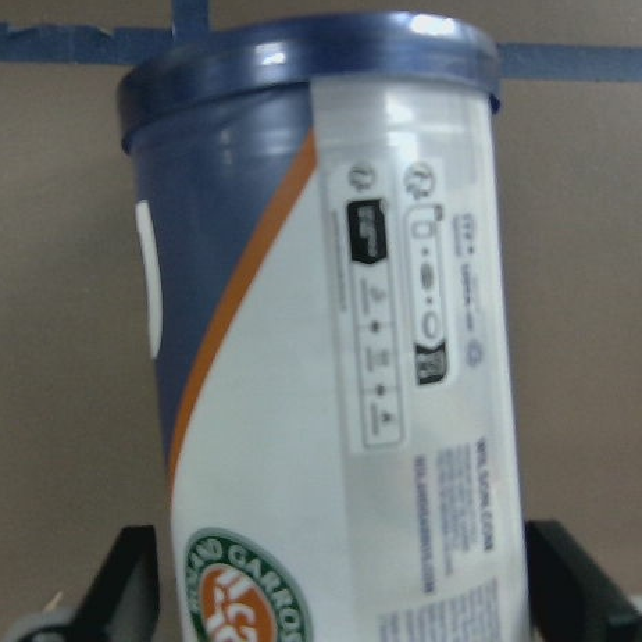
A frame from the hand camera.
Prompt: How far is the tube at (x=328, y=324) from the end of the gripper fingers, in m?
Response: About 0.082 metres straight-line.

